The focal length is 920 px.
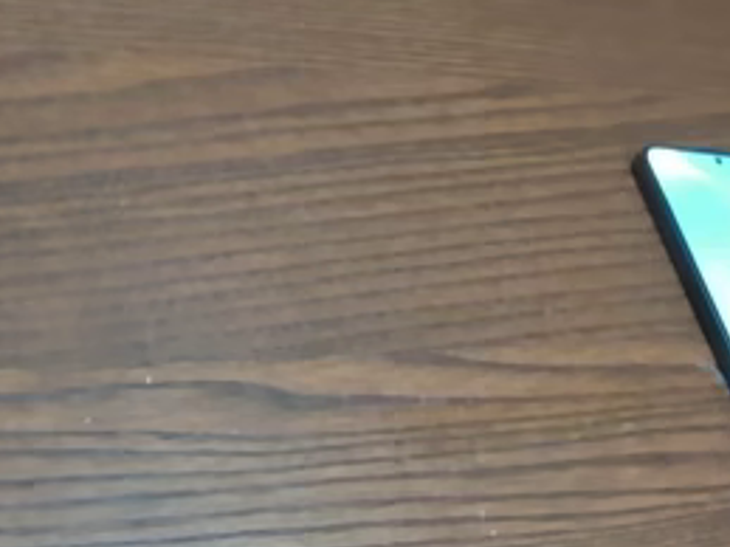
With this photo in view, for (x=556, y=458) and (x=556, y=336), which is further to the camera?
(x=556, y=336)

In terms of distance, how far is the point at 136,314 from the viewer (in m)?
0.25

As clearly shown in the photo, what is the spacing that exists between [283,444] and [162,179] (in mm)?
93

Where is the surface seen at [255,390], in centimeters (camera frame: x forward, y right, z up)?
(25.1, -3.0, -3.2)

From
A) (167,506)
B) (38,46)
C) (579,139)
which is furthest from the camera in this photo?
(579,139)

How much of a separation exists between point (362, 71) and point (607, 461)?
164mm

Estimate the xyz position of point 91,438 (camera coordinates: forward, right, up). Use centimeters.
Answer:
(22.6, -6.8, -4.1)

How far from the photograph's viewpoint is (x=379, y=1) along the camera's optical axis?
0.38 meters

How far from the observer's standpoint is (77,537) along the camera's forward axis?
0.694 ft

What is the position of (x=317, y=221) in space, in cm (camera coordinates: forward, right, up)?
(29.4, -1.6, 1.7)

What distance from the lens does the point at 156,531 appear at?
0.720 feet

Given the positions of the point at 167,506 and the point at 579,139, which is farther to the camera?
the point at 579,139

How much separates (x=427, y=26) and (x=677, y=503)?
0.674 ft

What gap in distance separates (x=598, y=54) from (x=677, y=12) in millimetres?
77

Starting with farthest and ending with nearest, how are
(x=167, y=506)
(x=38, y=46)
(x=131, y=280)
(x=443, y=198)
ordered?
(x=443, y=198) → (x=38, y=46) → (x=131, y=280) → (x=167, y=506)

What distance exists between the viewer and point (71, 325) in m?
0.24

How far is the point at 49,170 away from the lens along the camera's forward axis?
0.877 feet

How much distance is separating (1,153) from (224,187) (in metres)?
0.07

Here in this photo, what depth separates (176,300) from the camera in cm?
25.8

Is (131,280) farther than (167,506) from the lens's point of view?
Yes

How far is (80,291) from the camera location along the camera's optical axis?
24.8 centimetres

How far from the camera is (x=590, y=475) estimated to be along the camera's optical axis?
0.28m

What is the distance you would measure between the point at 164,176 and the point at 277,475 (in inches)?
3.98
